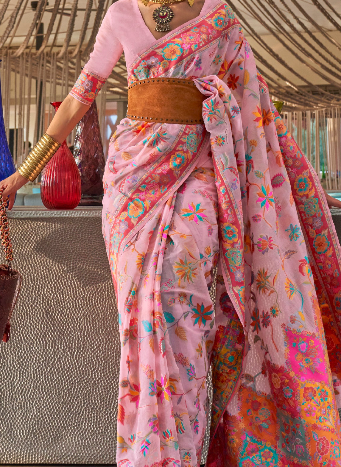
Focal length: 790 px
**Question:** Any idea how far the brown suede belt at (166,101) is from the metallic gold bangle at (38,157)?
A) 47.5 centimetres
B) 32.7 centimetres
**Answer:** A) 47.5 centimetres

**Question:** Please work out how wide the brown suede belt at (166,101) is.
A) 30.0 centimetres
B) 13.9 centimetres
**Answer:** B) 13.9 centimetres

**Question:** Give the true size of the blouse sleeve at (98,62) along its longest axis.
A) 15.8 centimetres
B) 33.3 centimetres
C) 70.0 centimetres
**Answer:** B) 33.3 centimetres

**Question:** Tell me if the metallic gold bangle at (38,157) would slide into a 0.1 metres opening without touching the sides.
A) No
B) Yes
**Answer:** B) Yes

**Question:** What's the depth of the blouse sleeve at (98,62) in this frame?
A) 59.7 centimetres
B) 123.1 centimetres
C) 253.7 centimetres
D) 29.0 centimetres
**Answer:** C) 253.7 centimetres

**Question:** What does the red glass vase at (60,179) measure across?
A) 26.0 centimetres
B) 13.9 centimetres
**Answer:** B) 13.9 centimetres

